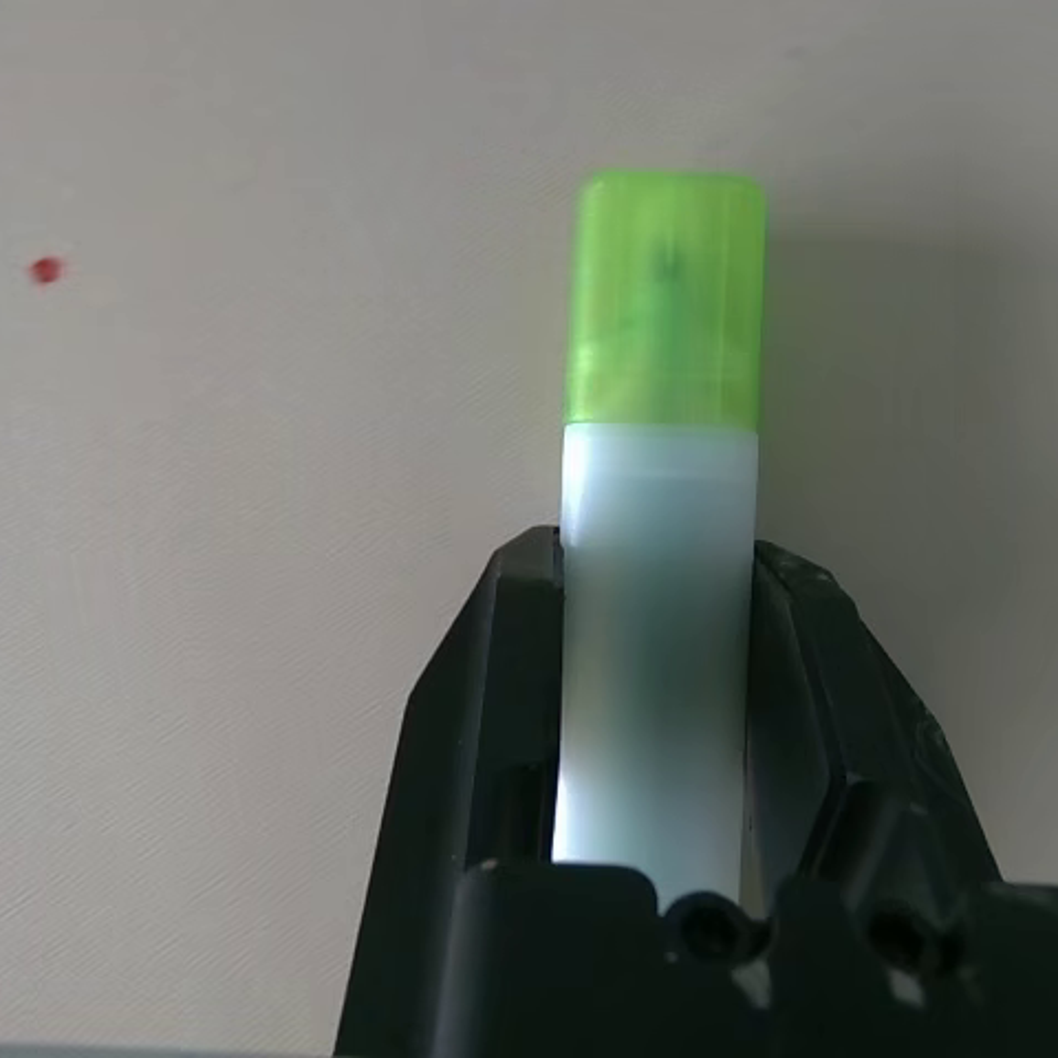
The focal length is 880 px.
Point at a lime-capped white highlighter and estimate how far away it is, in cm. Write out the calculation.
Pixel: (668, 258)
Edge pixels: (560, 534), (751, 542)
Span in pixels = √((751 − 560)² + (542 − 534)²) = 191 px
Real span ≈ 2.3 cm
Distance = focal length × real span ÷ span in pixels = 880 × 2.3 ÷ 191 = 10.6 cm
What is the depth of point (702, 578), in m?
0.102
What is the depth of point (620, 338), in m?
0.101
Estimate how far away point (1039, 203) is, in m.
0.126
